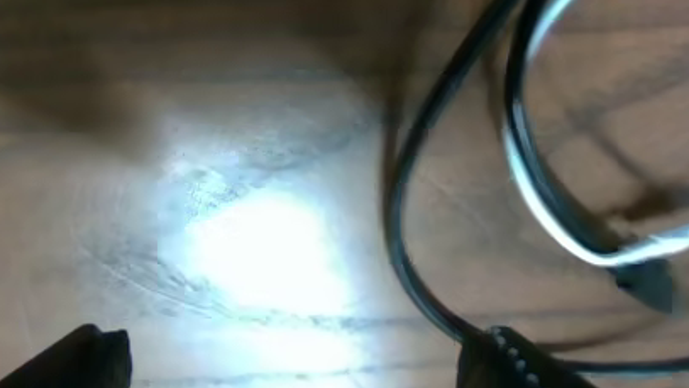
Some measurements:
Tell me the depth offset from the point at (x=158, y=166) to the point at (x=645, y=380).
Roughly 2.5 inches.
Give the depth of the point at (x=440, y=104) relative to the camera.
Roughly 5.5 inches.
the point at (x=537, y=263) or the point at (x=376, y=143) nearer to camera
The point at (x=376, y=143).
